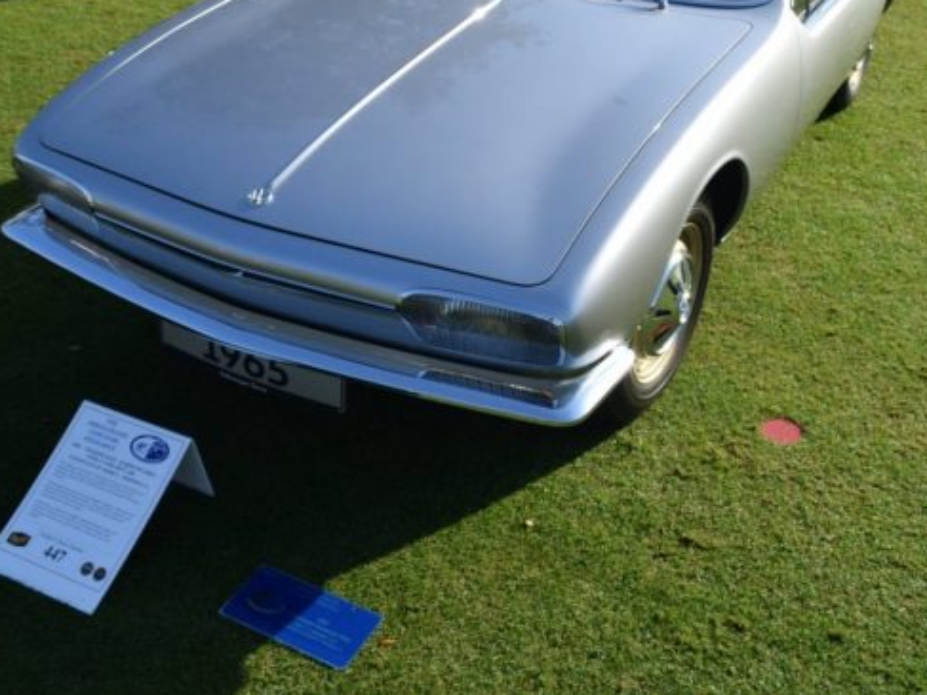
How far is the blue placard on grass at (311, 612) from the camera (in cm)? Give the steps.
Edges: (237, 588), (364, 645)
True size ≈ 33.0 cm
Size in the image = √((364 - 237)² + (645 - 588)²) = 139 px
Focal length ≈ 1130 px
Depth = focal length · true size / size in the image = 1130 · 33.0 / 139 = 268.3 cm
